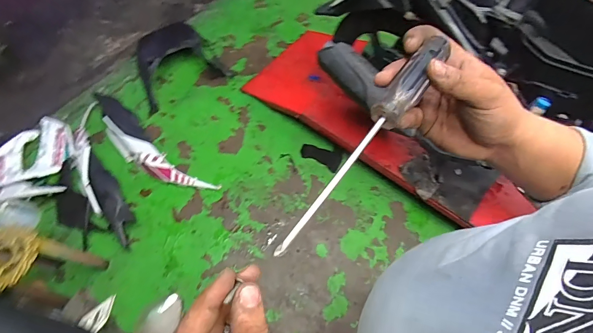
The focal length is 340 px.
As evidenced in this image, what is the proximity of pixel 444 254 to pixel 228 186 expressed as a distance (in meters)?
1.325

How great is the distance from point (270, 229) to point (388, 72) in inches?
48.93

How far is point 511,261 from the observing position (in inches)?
9.62

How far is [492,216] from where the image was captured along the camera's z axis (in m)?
1.301

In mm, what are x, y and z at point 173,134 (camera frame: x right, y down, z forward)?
(-630, -165, 1728)

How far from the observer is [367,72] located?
1.150 meters

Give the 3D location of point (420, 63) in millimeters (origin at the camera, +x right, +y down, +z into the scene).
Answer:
(106, -88, 289)

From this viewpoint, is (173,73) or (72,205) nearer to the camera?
(72,205)

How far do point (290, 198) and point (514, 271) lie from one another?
130.9 centimetres

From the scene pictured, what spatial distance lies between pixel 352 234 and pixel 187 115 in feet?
3.422

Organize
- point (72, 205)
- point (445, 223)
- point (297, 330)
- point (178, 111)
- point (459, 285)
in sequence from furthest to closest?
point (178, 111)
point (72, 205)
point (445, 223)
point (297, 330)
point (459, 285)

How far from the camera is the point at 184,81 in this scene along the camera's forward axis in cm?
184.4

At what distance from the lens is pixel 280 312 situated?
129.7 centimetres

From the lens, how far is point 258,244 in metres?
1.438

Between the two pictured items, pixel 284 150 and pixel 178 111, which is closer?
pixel 284 150

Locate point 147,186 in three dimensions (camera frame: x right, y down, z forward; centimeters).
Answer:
(-70.9, 9.4, 161.5)

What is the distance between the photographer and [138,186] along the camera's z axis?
1620 millimetres

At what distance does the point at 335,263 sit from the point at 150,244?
0.785m

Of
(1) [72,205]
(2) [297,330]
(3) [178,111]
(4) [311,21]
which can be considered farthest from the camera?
(4) [311,21]

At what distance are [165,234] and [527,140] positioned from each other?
142.6cm

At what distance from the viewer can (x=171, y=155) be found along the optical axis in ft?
5.417

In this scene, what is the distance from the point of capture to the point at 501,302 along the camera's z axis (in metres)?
0.228

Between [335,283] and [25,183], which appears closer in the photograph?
[335,283]
